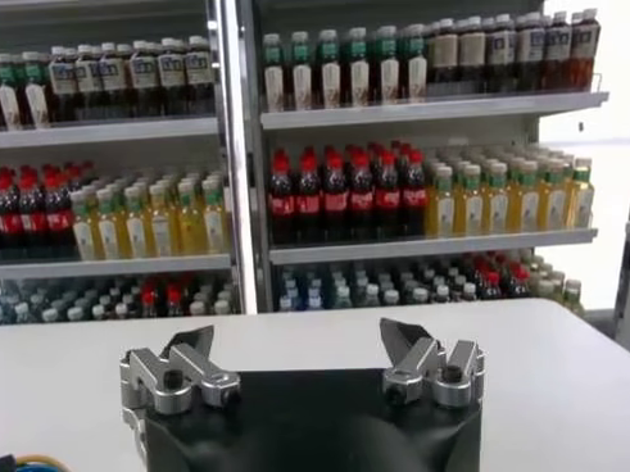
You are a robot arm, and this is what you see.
i need the depth for point <375, 91>
Options: 55.1 centimetres | 113.4 centimetres
113.4 centimetres
How far does the camera sit from point <0, 317>?
Options: 311.7 centimetres | 70.4 centimetres | 189.9 centimetres | 115.6 centimetres
115.6 centimetres
How distant is point <42, 69> from point <0, 317>?
Options: 186.7 centimetres | 114.4 centimetres | 70.1 centimetres
70.1 centimetres
Estimate the camera's range to point <184, 86>.
Options: 56.6 centimetres | 109.7 centimetres
109.7 centimetres
Along the viewing direction, how far away is point <42, 69>?
Options: 106.1 centimetres | 184.4 centimetres | 61.0 centimetres | 35.1 centimetres
106.1 centimetres
Calculate the distance from point <45, 269> to point <403, 223>.
Options: 150.5 centimetres | 98.7 centimetres | 64.7 centimetres
98.7 centimetres
What's the depth of point <45, 269> in this frame?
Options: 205.7 centimetres | 111.3 centimetres
111.3 centimetres
I'm wondering how far point <184, 86> is from point <375, 91>.
Options: 24.1 centimetres | 50.2 centimetres | 11.6 centimetres | 5.6 centimetres
50.2 centimetres
